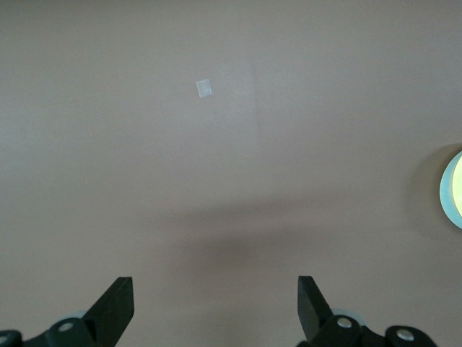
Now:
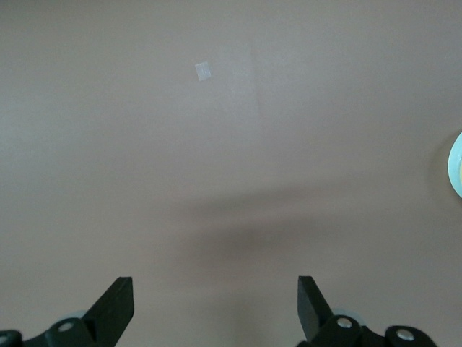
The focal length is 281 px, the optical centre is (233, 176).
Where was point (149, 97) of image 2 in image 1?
[148, 111]
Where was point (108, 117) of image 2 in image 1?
[105, 129]
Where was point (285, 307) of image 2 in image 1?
[277, 328]
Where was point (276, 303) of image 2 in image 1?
[268, 324]
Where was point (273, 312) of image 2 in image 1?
[266, 333]
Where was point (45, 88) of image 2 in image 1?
[41, 97]
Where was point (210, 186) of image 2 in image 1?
[206, 203]
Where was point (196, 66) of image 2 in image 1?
[197, 83]
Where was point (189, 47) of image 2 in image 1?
[191, 64]
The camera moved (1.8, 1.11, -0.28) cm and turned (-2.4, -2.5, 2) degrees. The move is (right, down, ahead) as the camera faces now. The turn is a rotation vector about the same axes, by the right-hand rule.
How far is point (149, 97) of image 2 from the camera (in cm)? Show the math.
In image 1: (148, 111)
Lens distortion: small
Corrected for the turn = (148, 111) rotated by (2.4, 2.5, -2) degrees = (158, 102)
Disparity in x = 158 − 149 = 9 px, too small to triangulate
Depth ≈ 53.3 cm
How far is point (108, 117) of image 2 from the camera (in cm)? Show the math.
In image 1: (105, 129)
Lens distortion: small
Corrected for the turn = (105, 129) rotated by (2.4, 2.5, -2) degrees = (117, 122)
Disparity in x = 117 − 108 = 9 px, too small to triangulate
Depth ≈ 54.6 cm
